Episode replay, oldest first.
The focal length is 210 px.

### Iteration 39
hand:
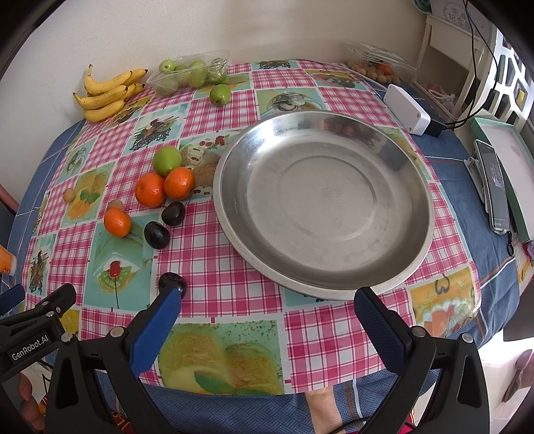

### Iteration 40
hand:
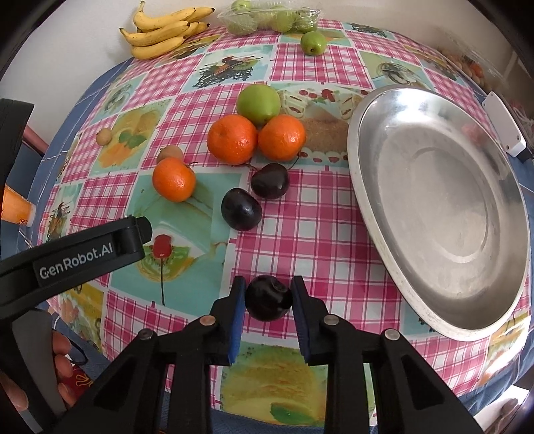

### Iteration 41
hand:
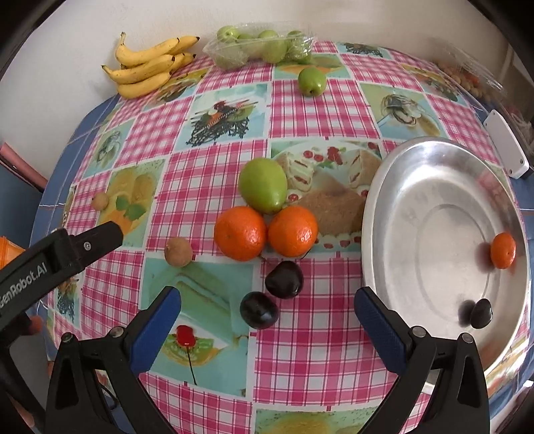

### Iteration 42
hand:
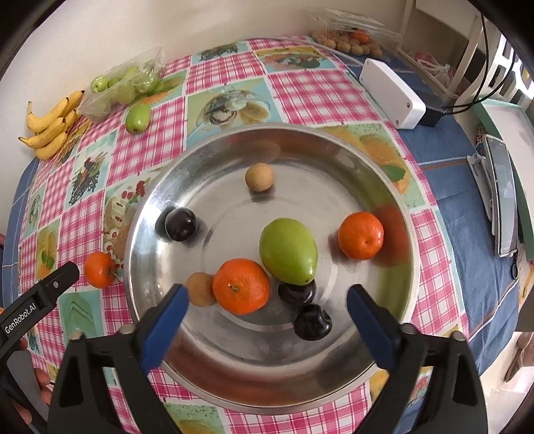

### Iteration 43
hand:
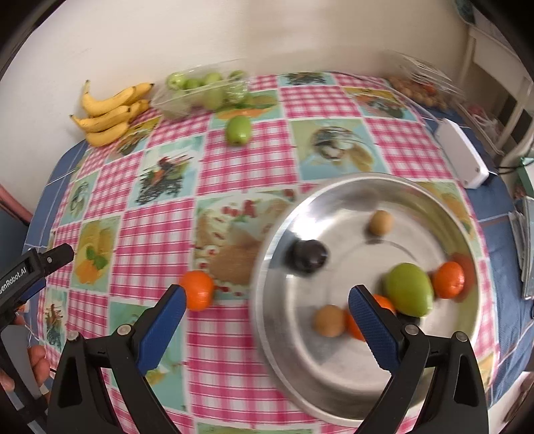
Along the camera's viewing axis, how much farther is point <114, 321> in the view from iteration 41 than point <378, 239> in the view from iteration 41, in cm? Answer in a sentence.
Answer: The front-to-back separation from point <378, 239> in the view from iteration 41 back to point <114, 321> in the view from iteration 41 is 2.7 centimeters.
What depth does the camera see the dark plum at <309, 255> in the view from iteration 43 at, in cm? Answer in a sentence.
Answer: From the lens, the dark plum at <309, 255> in the view from iteration 43 is about 16.8 centimeters away.
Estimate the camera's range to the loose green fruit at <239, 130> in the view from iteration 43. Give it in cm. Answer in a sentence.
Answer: The loose green fruit at <239, 130> in the view from iteration 43 sits 23.7 centimeters from the camera.
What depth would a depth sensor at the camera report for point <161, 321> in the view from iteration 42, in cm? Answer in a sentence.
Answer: Point <161, 321> in the view from iteration 42 sits 7.7 centimeters from the camera.
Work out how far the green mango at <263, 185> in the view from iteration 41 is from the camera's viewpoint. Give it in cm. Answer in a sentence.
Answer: As far as I can tell, the green mango at <263, 185> in the view from iteration 41 is 14.6 centimeters from the camera.
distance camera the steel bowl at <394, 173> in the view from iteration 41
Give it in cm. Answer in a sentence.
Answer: The steel bowl at <394, 173> in the view from iteration 41 has a depth from the camera of 14.1 centimeters.
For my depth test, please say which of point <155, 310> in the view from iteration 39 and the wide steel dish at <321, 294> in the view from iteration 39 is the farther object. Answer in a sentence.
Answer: Of point <155, 310> in the view from iteration 39 and the wide steel dish at <321, 294> in the view from iteration 39, the one sitting further away is the wide steel dish at <321, 294> in the view from iteration 39.
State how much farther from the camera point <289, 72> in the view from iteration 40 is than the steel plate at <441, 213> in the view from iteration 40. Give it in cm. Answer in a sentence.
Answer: The depth of point <289, 72> in the view from iteration 40 exceeds that of the steel plate at <441, 213> in the view from iteration 40 by 6.8 centimeters.
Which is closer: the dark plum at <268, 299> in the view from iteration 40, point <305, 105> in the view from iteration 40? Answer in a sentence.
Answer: Looking at the dark plum at <268, 299> in the view from iteration 40 and point <305, 105> in the view from iteration 40, what sits nearer the lens is the dark plum at <268, 299> in the view from iteration 40.
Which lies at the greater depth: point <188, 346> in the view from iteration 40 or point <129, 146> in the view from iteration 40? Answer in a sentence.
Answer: Comparing point <188, 346> in the view from iteration 40 with point <129, 146> in the view from iteration 40, the object at greater depth is point <129, 146> in the view from iteration 40.
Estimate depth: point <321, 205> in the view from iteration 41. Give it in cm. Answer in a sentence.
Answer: The range from the camera to point <321, 205> in the view from iteration 41 is 17.0 centimeters.
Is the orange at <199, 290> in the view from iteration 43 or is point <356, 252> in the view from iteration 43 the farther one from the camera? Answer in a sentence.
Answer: Of the orange at <199, 290> in the view from iteration 43 and point <356, 252> in the view from iteration 43, the more distant from the viewpoint is point <356, 252> in the view from iteration 43.
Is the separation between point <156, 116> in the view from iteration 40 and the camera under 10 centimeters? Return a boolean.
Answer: false
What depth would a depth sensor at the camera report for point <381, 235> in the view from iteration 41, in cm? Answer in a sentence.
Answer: From where the picture was taken, point <381, 235> in the view from iteration 41 is about 14.2 centimeters away.
